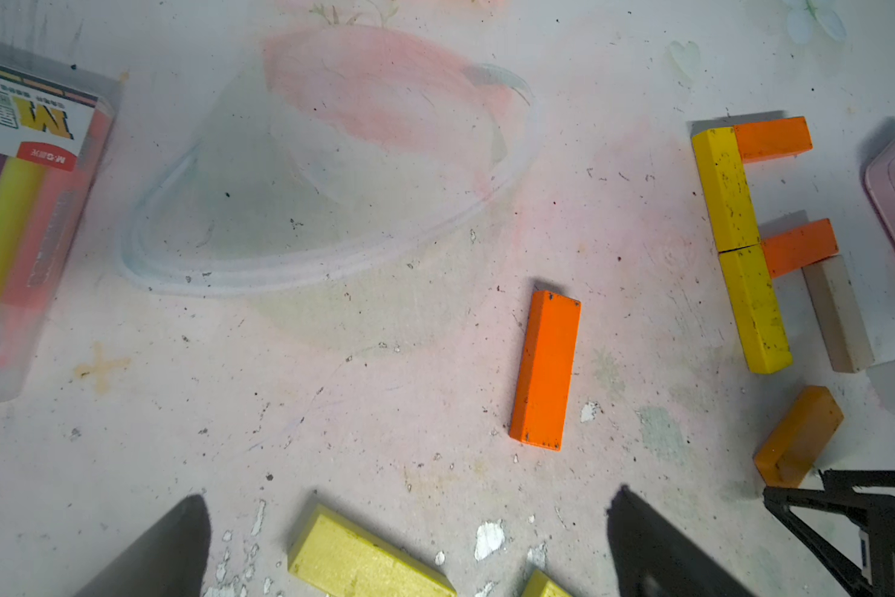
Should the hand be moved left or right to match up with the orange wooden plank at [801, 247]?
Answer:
right
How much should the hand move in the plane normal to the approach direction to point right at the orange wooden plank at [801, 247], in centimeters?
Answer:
right 31.5 centimetres / down 4.8 centimetres
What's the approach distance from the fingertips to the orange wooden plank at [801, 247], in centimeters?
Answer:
23.5 centimetres
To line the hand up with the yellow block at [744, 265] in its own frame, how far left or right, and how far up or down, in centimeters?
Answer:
right 25.3 centimetres / down 5.1 centimetres
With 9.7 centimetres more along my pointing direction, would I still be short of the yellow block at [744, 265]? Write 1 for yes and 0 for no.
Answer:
1
